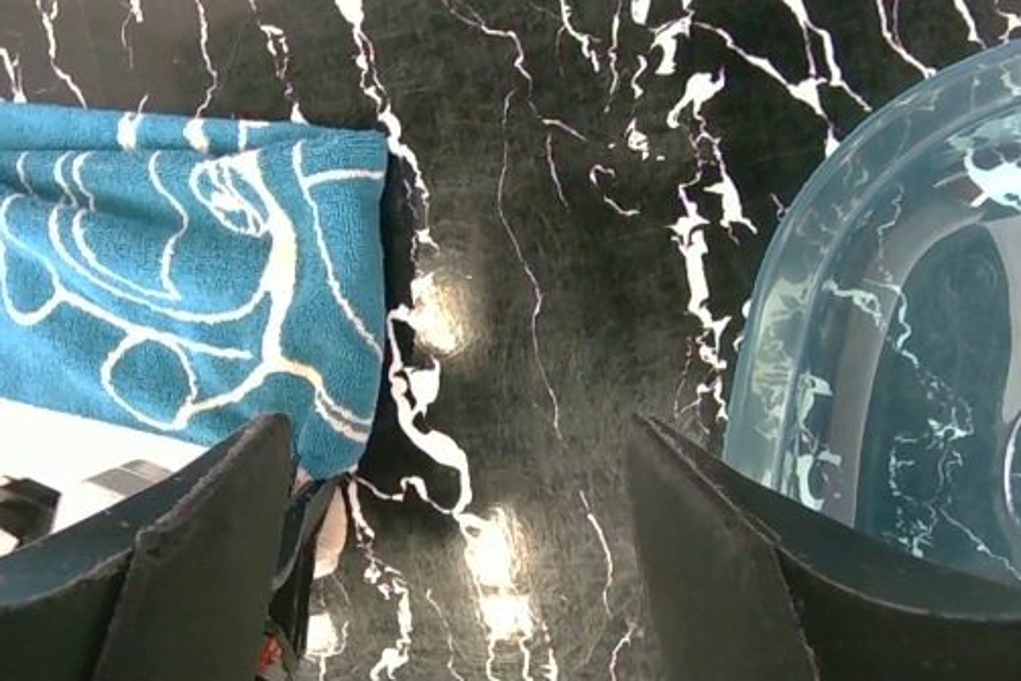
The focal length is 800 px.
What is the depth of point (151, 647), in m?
0.083
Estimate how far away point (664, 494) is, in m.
0.119
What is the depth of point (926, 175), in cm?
25.2
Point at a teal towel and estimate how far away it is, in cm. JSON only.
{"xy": [141, 271], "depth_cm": 32.1}
